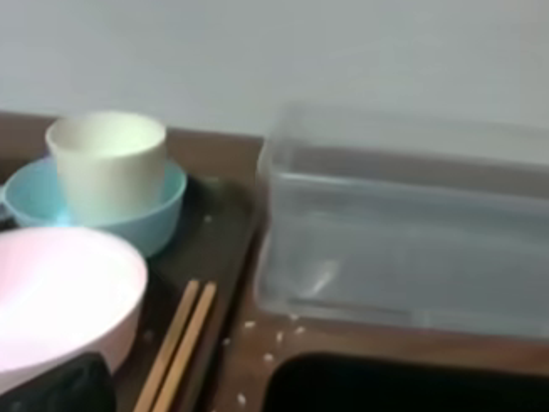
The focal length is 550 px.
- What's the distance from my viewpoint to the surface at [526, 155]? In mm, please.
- It's about 420mm away.
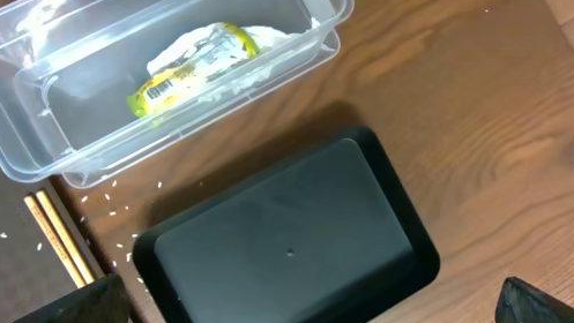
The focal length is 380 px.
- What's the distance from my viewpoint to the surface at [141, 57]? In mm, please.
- It's about 411mm away.
